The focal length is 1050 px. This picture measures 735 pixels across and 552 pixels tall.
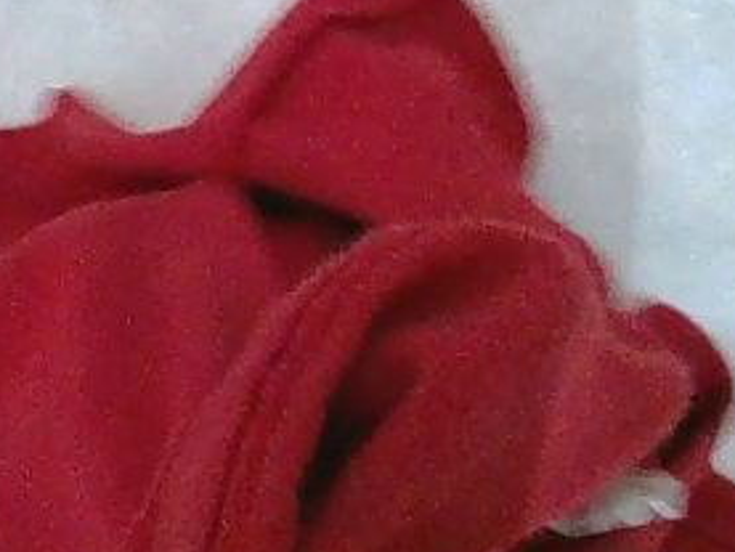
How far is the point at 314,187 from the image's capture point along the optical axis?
26.8cm

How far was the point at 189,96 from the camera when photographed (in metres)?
0.351

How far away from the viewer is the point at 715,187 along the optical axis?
312 millimetres

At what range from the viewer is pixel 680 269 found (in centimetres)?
30.8

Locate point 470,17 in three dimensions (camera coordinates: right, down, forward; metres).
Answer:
(0.030, -0.077, 0.316)

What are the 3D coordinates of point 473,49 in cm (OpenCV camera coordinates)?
(3.0, -6.6, 31.0)

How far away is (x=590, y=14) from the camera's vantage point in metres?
0.332

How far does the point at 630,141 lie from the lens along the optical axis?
0.320m

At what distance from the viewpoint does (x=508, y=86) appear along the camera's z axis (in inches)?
12.27

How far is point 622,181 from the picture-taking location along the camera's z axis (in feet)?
1.041

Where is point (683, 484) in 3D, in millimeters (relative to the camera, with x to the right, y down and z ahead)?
(75, 50, 264)

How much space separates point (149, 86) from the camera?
1.163 ft
